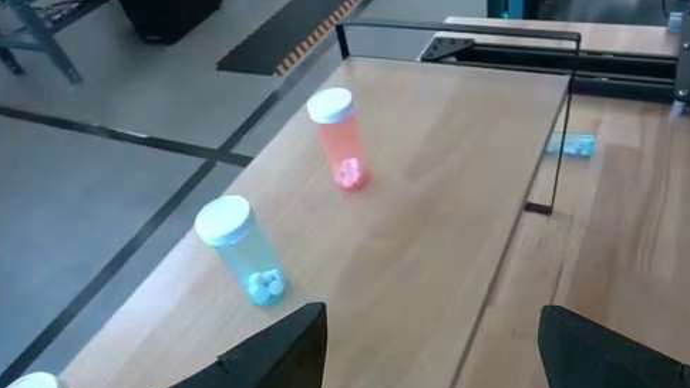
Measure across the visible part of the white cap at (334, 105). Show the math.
Real size ≈ 2.7 cm
Opposite edges: (308, 105), (353, 105)
Size in the image = 353 − 308 = 45 px
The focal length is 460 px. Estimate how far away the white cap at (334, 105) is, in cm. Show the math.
Distance = focal length × real size ÷ size in the image = 460 × 2.7 ÷ 45 = 27.6 cm
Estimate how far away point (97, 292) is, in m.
1.64
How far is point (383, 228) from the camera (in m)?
0.28
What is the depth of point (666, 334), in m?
0.36
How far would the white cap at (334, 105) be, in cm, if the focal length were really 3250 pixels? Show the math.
Distance = focal length × real size ÷ size in the image = 3250 × 2.7 ÷ 45 = 195.0 cm
